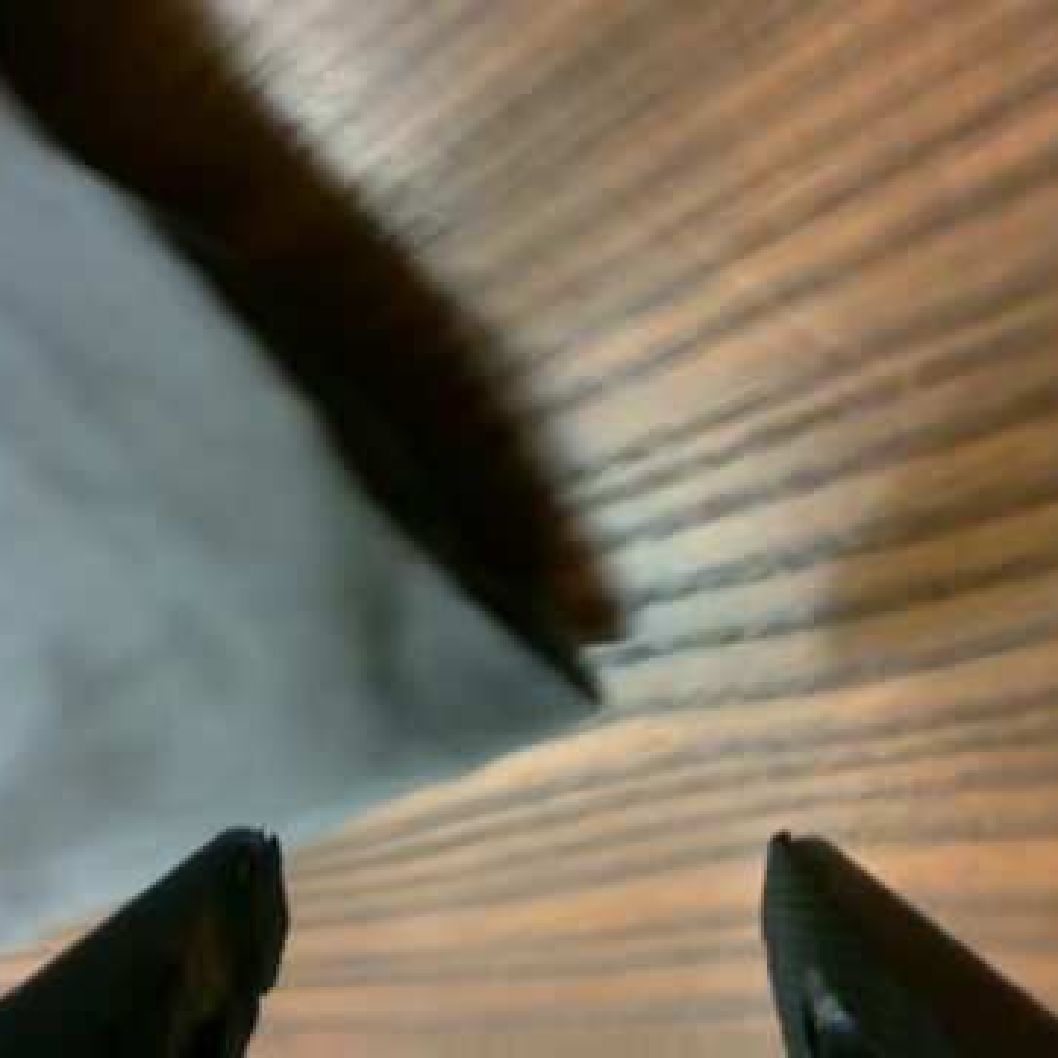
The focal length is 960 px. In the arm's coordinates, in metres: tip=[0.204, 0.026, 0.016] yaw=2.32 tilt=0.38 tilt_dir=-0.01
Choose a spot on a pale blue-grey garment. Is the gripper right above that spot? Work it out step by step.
Pale blue-grey garment: pixel (24, 630)
Where the gripper would land: (572, 711)
Offset right in the picture ≈ -0.081 m
Offset up in the picture ≈ -0.011 m (measured in the arm's xy plane; from this camera angle, the point appears above the landing spot)
Picture right, in the arm's axes = (cos(yaw), sin(yaw)) = (cos(2.32), sin(2.32)) = (-0.681, 0.732)
Picture up, in the arm's axes = (-sin(yaw), cos(yaw)) = (-0.732, -0.681)
Move = offset right × picture right + offset up × picture up = -0.081 × (-0.681, 0.732) + (-0.011) × (-0.732, -0.681) = (0.063, -0.052) m
Target = tip + move = (0.204, 0.026) + (0.063, -0.052) = (0.267, -0.026) m
Distance to move = √(0.063² + (-0.052)²) = 0.082 m
Lined up (within 0.02 m)? 0.082 ≥ 0.02, so no
